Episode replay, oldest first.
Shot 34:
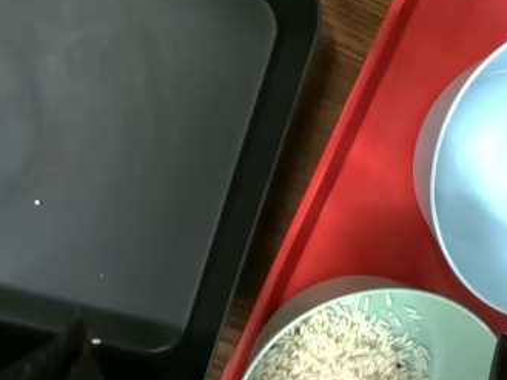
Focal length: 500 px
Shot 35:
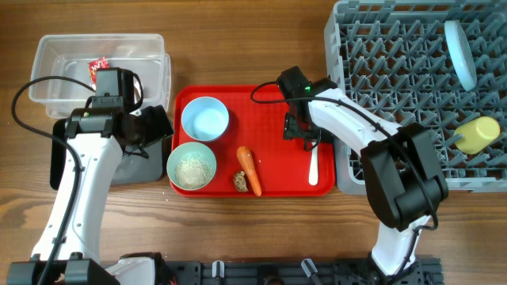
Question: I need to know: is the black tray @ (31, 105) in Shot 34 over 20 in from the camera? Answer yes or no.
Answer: No

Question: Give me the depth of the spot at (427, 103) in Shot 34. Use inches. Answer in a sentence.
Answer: The scene depth at the spot at (427, 103) in Shot 34 is 8.7 in.

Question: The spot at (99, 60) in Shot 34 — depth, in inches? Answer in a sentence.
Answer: Relative to the camera, the spot at (99, 60) in Shot 34 sits at a depth of 8.3 in.

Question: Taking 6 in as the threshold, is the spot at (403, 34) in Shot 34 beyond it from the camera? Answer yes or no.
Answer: Yes

